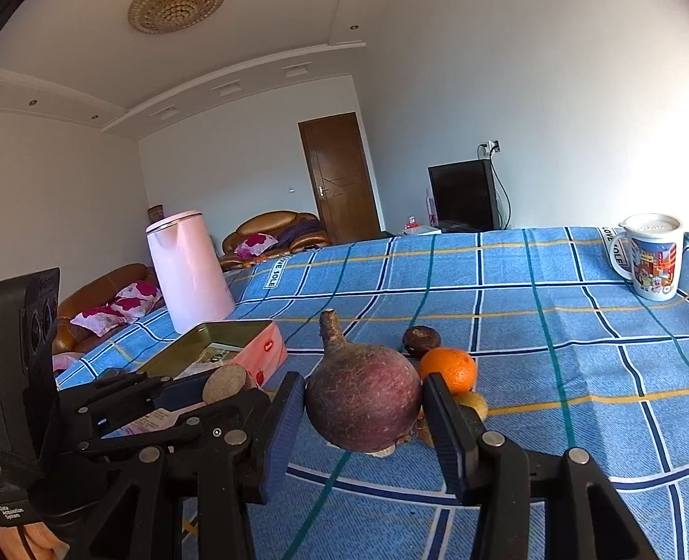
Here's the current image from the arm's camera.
How far is the beet @ (363, 397) from me, looking through this camera, in feet? 0.3 feet
How much distance lies between the beet @ (363, 397) and pixel (422, 242), point to point, in feet? 1.4 feet
What's the distance to pixel (162, 130) from the camera position, in feet? 12.2 feet
Camera-to-pixel (119, 307) range, in feet? 7.0 feet
Could you estimate how far pixel (107, 225) is from the camera, in feet? 9.5 feet
